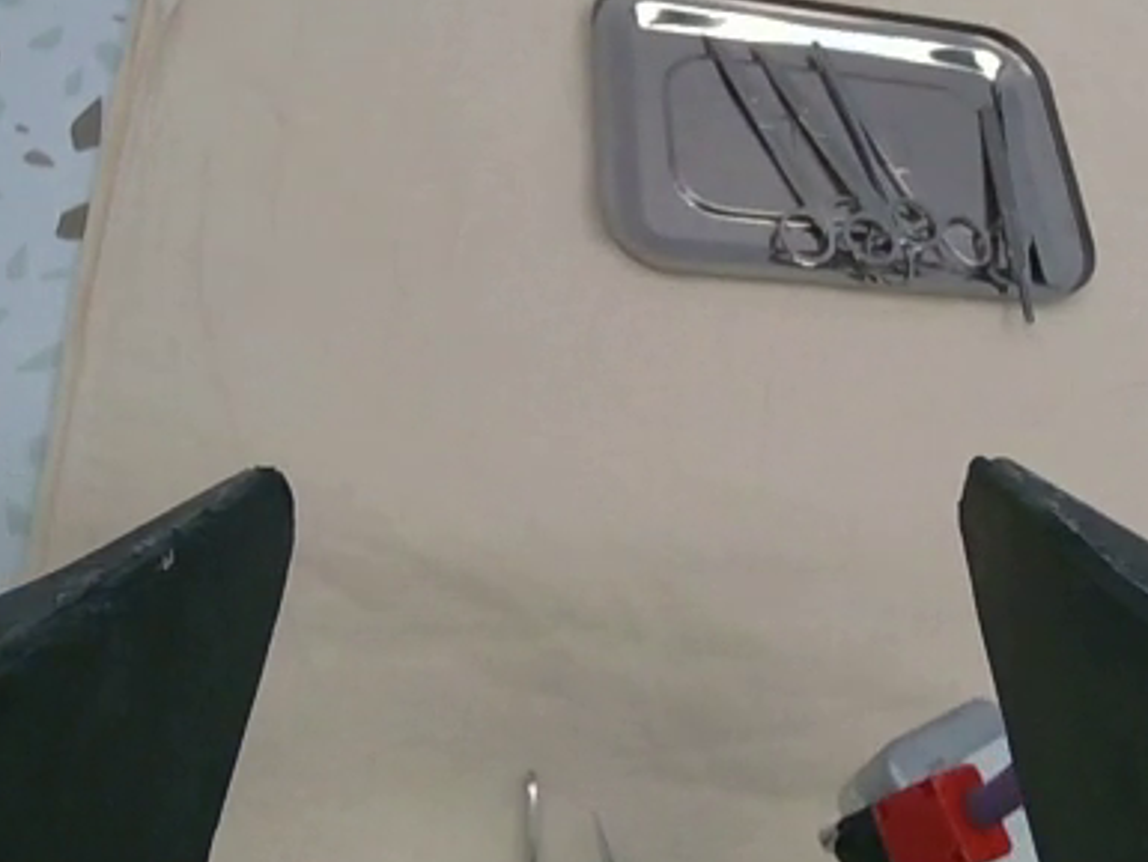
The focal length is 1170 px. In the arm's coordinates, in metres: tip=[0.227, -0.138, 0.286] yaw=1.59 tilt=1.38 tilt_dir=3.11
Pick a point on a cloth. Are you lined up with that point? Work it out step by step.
Cloth: pixel (630, 532)
Where the gripper would land if lowered straight down: (446, 786)
Gap right in the image ≈ 0.059 m
Gap up in the image ≈ 0.092 m
Image right, in the arm's axes = (cos(yaw), sin(yaw)) = (cos(1.59), sin(1.59)) = (-0.019, 1.000)
Image up, in the arm's axes = (-sin(yaw), cos(yaw)) = (-1.000, -0.019)
Move = gap right * image right + gap up * image up = 0.059 * (-0.019, 1.000) + 0.092 * (-1.000, -0.019) = (-0.093, 0.057) m
Goal = tip + move = (0.227, -0.138) + (-0.093, 0.057) = (0.134, -0.081) m
Length of the move = sqrt((-0.093)^2 + 0.057^2) = 0.109 m
Lined up (within 0.02 m)? 0.109 >= 0.02, so no
